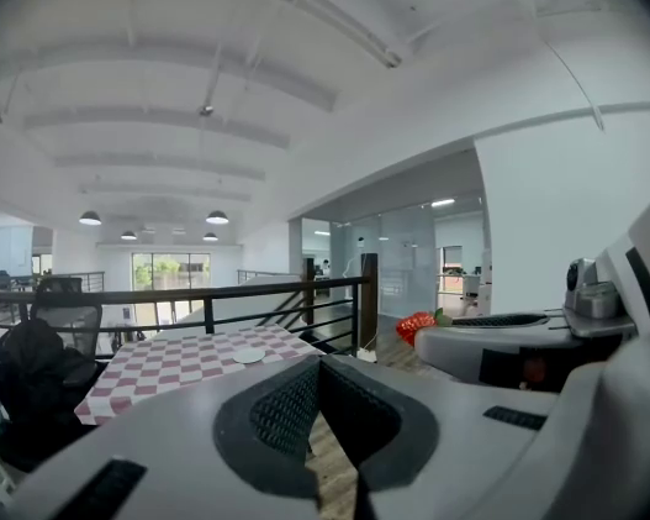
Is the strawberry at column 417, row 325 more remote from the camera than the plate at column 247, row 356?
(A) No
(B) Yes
(A)
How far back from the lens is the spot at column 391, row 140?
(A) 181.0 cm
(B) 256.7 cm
(A)
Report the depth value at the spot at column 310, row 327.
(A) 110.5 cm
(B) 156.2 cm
(B)
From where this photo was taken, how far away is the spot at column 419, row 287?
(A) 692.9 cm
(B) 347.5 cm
(B)
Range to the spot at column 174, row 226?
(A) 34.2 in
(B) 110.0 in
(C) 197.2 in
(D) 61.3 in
(C)
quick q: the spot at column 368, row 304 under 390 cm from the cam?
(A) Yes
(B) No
(A)
